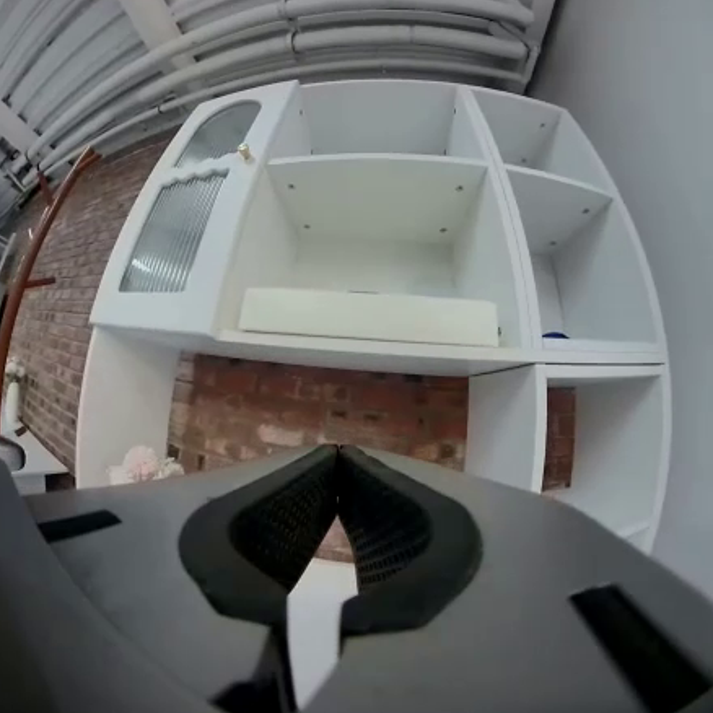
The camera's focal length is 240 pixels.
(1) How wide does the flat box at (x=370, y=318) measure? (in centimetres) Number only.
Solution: 5.7
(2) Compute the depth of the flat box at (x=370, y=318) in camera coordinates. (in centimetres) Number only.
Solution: 27.8
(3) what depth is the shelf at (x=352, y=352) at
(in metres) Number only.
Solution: 0.283
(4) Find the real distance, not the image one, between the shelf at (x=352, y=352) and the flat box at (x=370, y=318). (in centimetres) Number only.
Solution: 4.5
